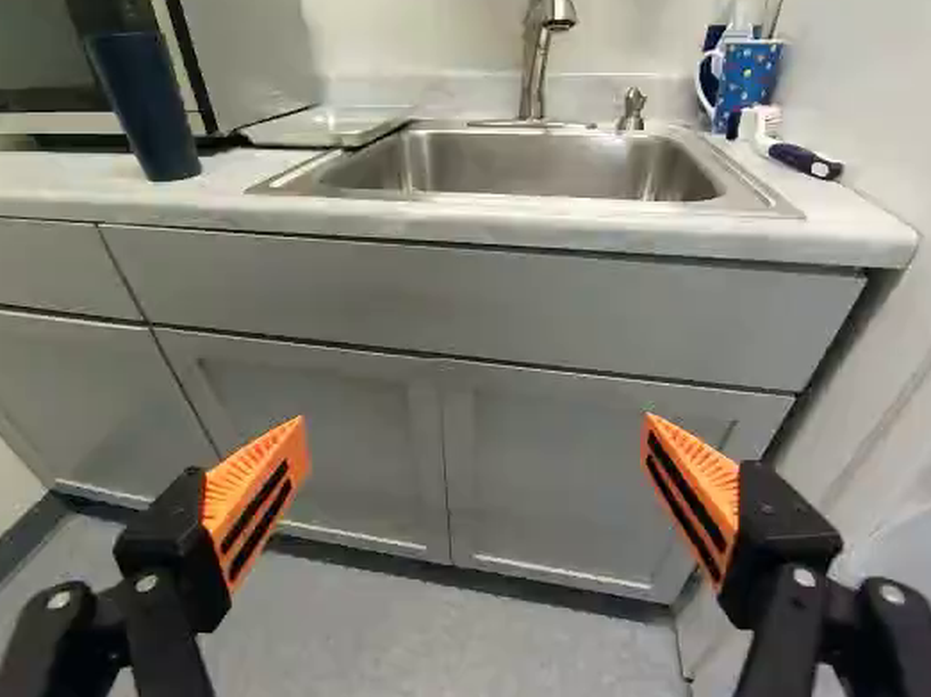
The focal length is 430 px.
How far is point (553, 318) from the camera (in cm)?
51.0
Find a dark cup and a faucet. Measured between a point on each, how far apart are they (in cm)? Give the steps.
Dark cup: pixel (131, 61), depth ≈ 48.7 cm
Faucet: pixel (552, 13), depth ≈ 60.9 cm
Offset in the image plane ≈ 53.5 cm
Depth offset = 60.9 − 48.7 = 12.2 cm
Distance = √(offset in the image plane² + depth offset²) = √(53.5² + 12.2²) = 54.9 cm
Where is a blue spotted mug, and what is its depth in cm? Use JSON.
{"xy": [746, 65], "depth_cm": 69.6}
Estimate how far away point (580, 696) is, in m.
0.77
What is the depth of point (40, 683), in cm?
8.1
